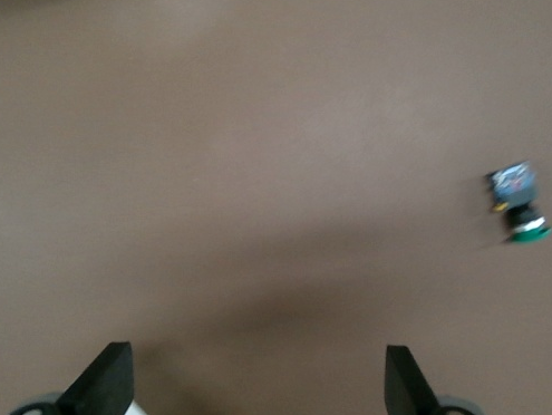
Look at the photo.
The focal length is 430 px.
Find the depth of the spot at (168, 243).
approx. 49.7 cm
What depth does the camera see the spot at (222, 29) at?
approx. 47.4 cm
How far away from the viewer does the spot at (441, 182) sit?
approx. 45.6 cm
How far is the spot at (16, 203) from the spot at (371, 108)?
approx. 42.5 cm
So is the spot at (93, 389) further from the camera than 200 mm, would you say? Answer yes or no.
no
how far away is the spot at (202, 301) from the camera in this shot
approx. 49.6 cm
